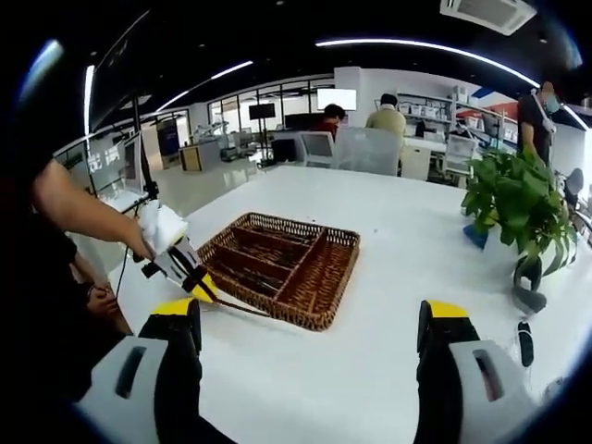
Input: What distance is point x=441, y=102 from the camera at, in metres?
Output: 3.38 metres
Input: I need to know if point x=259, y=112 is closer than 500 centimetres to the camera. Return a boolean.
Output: true
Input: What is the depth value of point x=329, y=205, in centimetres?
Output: 72 centimetres
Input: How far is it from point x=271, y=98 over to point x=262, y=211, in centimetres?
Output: 592 centimetres
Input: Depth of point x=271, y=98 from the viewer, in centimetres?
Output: 525 centimetres
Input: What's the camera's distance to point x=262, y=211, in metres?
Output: 0.71 metres
